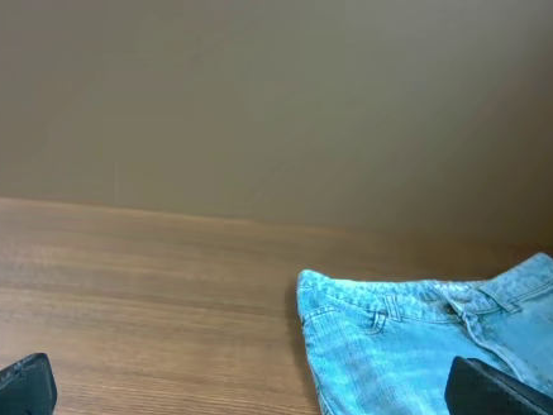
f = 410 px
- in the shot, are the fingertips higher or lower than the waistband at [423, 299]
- In the shot, the fingertips appear lower than the waistband at [423, 299].
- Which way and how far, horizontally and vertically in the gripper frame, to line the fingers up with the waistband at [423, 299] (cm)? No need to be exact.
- Go 18 cm to the right and 20 cm down.
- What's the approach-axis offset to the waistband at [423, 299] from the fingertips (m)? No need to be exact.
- Roughly 0.32 m ahead of the tips.
